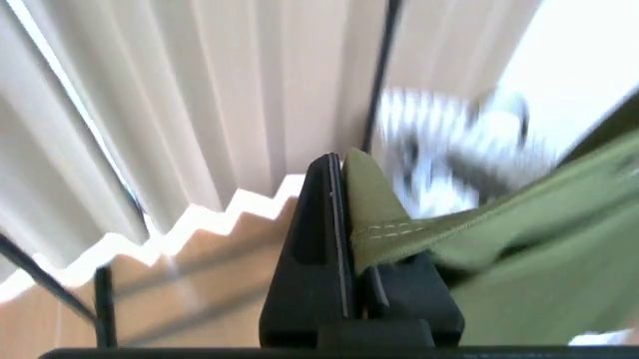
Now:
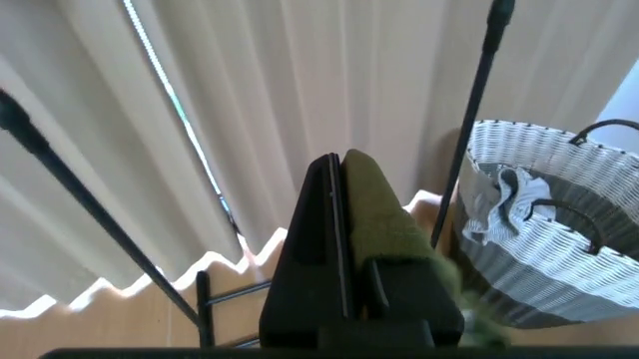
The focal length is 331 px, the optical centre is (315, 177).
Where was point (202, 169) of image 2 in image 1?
[92, 142]
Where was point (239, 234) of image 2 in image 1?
[145, 216]
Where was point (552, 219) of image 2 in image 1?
[450, 183]
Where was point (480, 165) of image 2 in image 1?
[391, 141]
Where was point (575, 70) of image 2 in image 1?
[470, 57]
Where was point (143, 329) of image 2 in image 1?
[21, 338]
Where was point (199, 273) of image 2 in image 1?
[98, 270]
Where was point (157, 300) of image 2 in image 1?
[42, 304]
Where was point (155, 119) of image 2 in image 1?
[22, 77]
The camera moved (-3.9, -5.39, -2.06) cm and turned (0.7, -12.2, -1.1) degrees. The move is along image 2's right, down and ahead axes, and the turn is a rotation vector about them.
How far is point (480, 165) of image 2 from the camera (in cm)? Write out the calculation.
In image 1: (391, 141)
Lens distortion: small
Corrected for the turn = (391, 141) rotated by (-0.7, 12.2, 1.1) degrees = (471, 145)
Parallax in y = 145 − 165 = -20 px
Pixels from centre = 145 − 177 = -32 px
Depth = (focal length × move down − pixels from centre × move ahead) ÷ parallax = (331 × (-5.39) − (-32) × (-2.06)) ÷ (-20) = (-1784.09 − 65.92) ÷ (-20) = -1850.01 ÷ (-20) = 92.5 cm
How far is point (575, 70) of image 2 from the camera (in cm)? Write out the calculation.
In image 1: (470, 57)
Lens distortion: small
Corrected for the turn = (470, 57) rotated by (-0.7, 12.2, 1.1) degrees = (569, 49)
Parallax in y = 49 − 70 = -21 px
Pixels from centre = 49 − 177 = -128 px
Depth = (focal length × move down − pixels from centre × move ahead) ÷ parallax = (331 × (-5.39) − (-128) × (-2.06)) ÷ (-21) = (-1784.09 − 263.68) ÷ (-21) = -2047.77 ÷ (-21) = 97.5 cm
